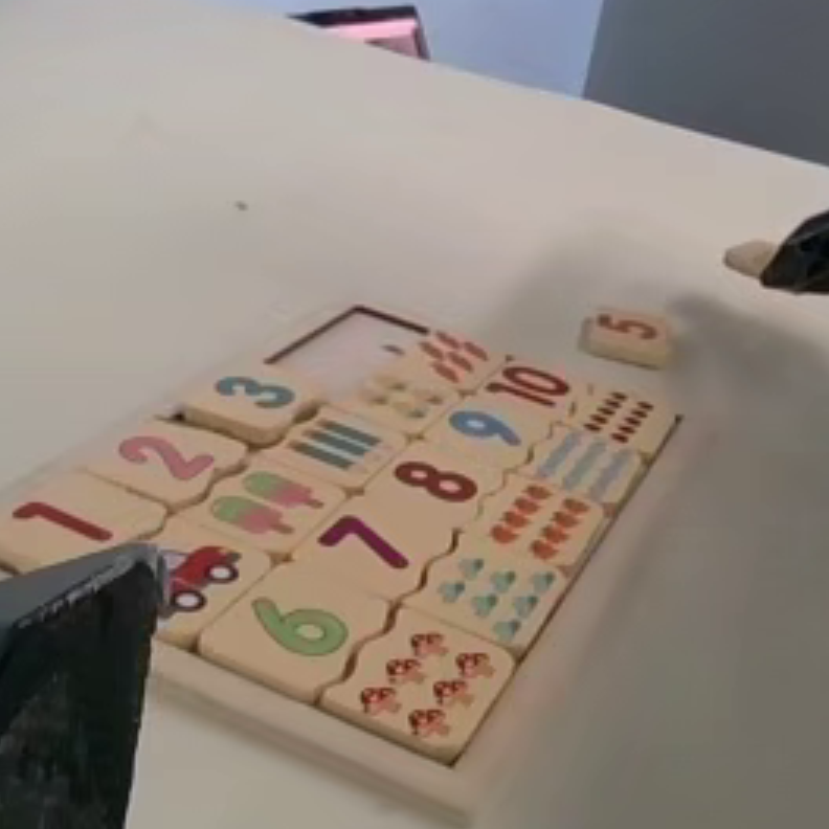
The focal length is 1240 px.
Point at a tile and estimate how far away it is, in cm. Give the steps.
Pixel: (293, 632)
Edges: (236, 603), (353, 656)
Size in pixels = sqrt((353 - 236)**2 + (656 - 603)**2) = 128 px
True size ~ 2.7 cm
Depth = focal length * true size / size in pixels = 1240 * 2.7 / 128 = 26.2 cm
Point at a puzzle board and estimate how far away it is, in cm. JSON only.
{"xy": [397, 513], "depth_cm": 29.2}
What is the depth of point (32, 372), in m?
0.323
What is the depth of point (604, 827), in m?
0.219
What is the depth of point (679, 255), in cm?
52.9
